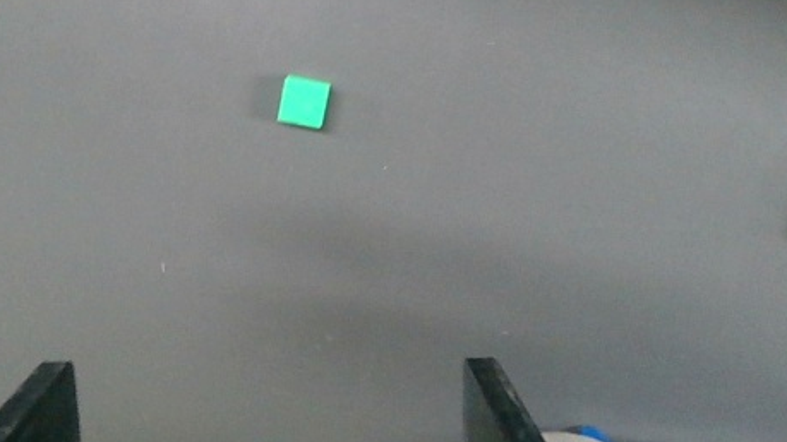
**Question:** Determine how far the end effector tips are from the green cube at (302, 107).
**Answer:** The distance separating the green cube at (302, 107) from the fingertips is 38 cm.

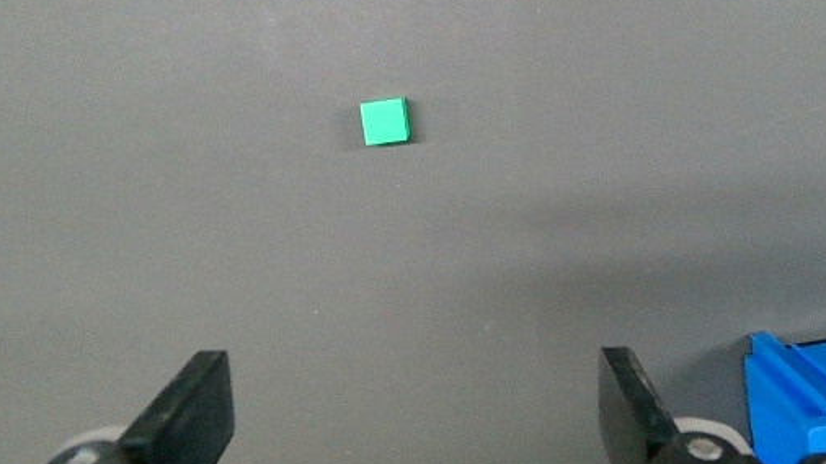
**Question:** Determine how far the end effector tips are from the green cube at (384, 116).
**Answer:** The distance separating the green cube at (384, 116) from the fingertips is 38 cm.

